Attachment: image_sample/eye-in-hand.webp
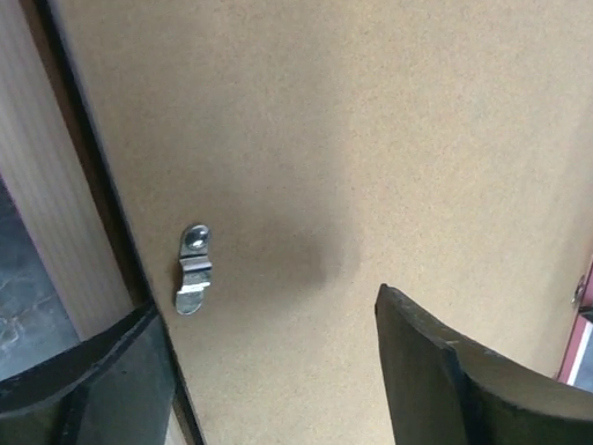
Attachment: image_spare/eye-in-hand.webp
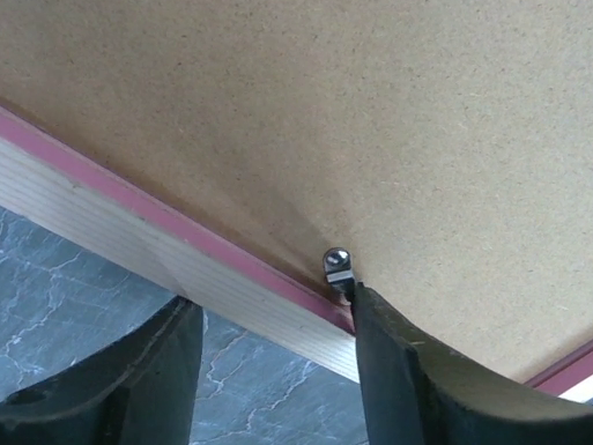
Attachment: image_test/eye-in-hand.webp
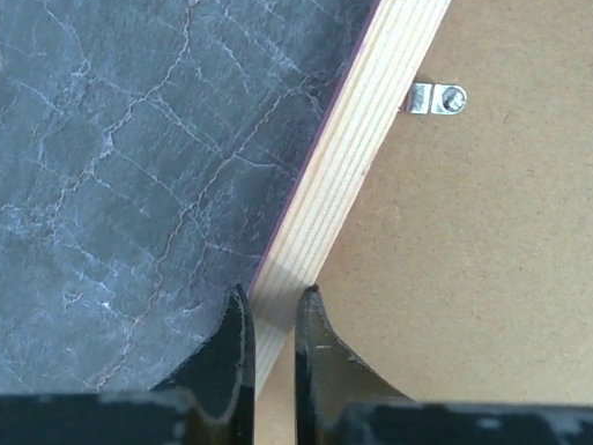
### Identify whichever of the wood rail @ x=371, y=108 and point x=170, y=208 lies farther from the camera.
Point x=170, y=208

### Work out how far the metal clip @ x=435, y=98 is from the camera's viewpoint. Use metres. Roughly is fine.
Approx. 0.14m

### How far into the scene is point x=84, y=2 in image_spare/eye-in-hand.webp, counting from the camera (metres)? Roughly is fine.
Approx. 0.10m

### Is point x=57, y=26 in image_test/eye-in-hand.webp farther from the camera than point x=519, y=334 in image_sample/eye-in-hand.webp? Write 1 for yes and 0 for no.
0

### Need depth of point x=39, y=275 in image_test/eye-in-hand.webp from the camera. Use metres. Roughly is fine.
Approx. 0.17m

